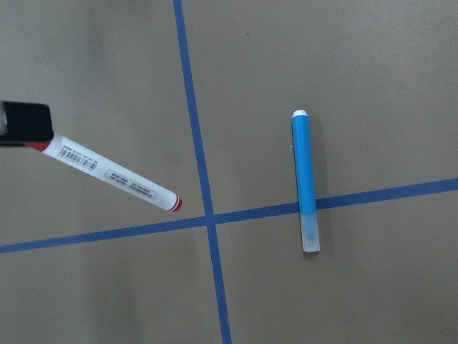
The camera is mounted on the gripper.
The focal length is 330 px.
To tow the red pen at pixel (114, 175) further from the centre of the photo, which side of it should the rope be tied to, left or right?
left
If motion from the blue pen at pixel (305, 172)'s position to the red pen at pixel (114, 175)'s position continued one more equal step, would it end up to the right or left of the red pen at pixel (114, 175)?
left
